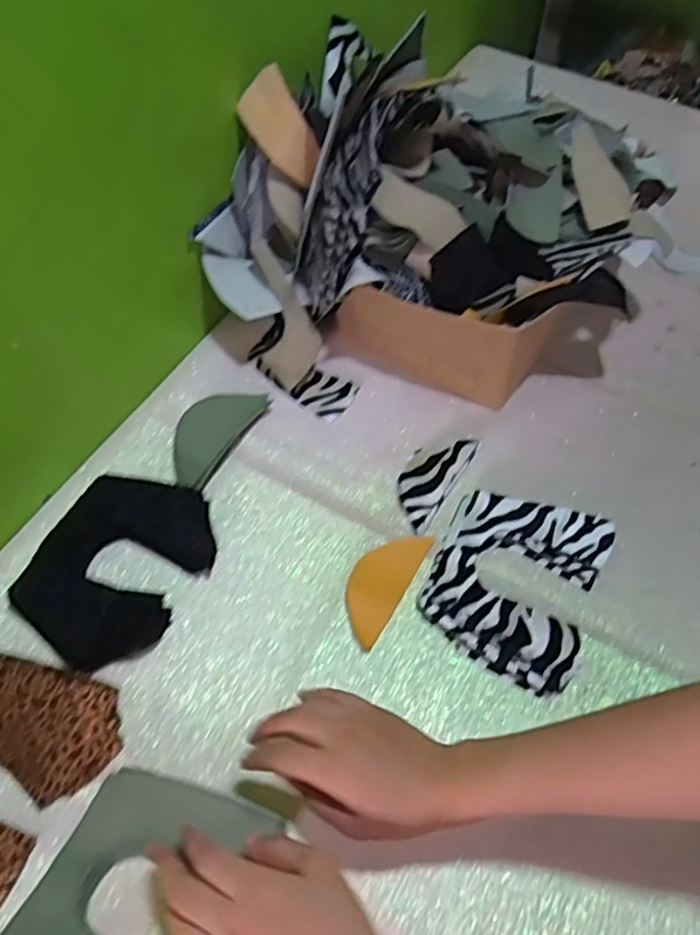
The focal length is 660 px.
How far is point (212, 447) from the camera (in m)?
0.615
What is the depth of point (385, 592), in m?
0.553
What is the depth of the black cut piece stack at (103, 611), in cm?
55.3
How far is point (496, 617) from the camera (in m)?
0.540
